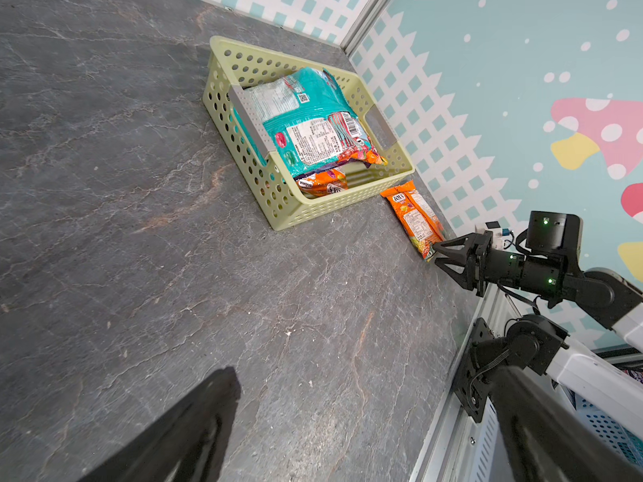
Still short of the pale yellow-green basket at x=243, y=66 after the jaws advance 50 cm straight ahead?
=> nope
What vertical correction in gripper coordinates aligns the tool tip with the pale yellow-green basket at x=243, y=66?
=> up by 11.2 cm
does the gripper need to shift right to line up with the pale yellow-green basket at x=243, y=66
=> nope
